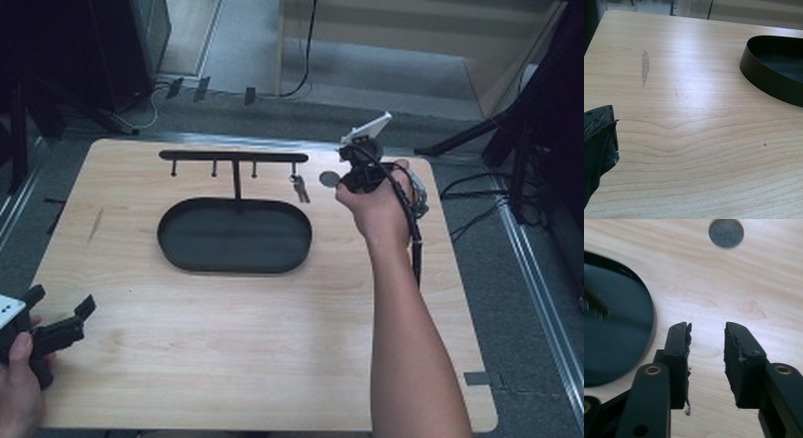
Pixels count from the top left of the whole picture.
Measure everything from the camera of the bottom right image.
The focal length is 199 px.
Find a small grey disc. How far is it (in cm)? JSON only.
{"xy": [725, 233], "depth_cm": 27.4}
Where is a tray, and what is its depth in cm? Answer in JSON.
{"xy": [589, 342], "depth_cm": 24.8}
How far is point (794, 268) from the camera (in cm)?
27.1
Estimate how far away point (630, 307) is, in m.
0.255
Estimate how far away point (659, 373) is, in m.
0.072
